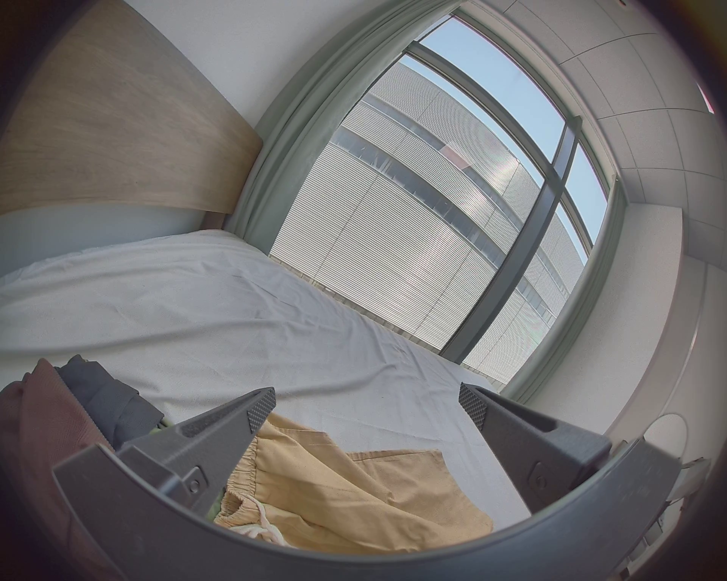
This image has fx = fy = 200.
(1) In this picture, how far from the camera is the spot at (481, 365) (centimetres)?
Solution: 130.6 centimetres
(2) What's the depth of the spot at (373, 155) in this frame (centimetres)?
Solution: 94.9 centimetres
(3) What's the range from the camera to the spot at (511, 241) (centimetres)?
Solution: 119.3 centimetres
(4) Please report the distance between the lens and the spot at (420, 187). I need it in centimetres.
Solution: 102.5 centimetres
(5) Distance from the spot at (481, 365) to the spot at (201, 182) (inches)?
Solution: 76.2 inches
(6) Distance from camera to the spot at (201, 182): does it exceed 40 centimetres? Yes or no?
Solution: yes
